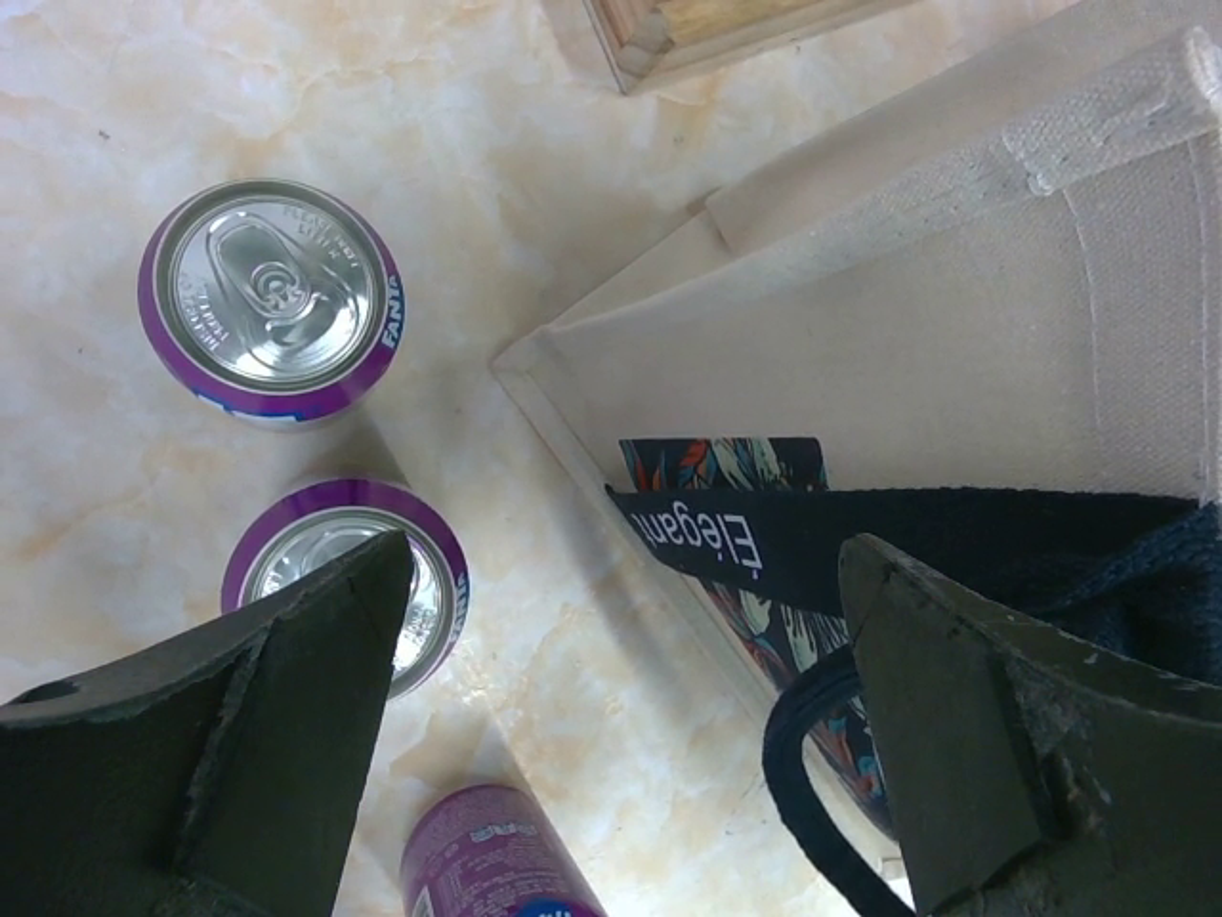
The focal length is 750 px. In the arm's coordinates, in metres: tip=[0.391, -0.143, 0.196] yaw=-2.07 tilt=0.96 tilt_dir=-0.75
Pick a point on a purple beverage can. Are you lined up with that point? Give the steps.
Purple beverage can: at (485, 854)
Spot straight below the gripper: (493, 523)
Offset right in the picture ≈ -0.011 m
Offset up in the picture ≈ -0.114 m
Picture right, in the arm's axes = (cos(yaw), sin(yaw)) = (cos(-2.07), sin(-2.07)) = (-0.479, -0.878)
Picture up, in the arm's axes = (-sin(yaw), cos(yaw)) = (0.878, -0.479)
Move = offset right * picture right + offset up * picture up = -0.011 * (-0.479, -0.878) + (-0.114) * (0.878, -0.479) = (-0.095, 0.064) m
Goal = tip + move = (0.391, -0.143) + (-0.095, 0.064) = (0.296, -0.079) m
Distance to move = sqrt((-0.095)^2 + 0.064^2) = 0.115 m
Lined up (within 0.02 m)? 0.115 >= 0.02, so no
